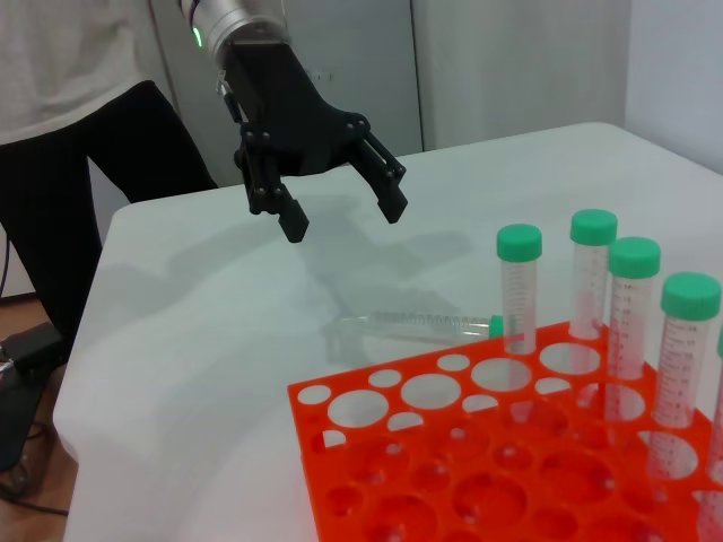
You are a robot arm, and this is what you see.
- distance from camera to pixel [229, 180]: 240.3 cm
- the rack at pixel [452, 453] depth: 31.5 cm
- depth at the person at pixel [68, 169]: 127.1 cm
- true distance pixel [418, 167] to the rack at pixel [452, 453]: 56.8 cm
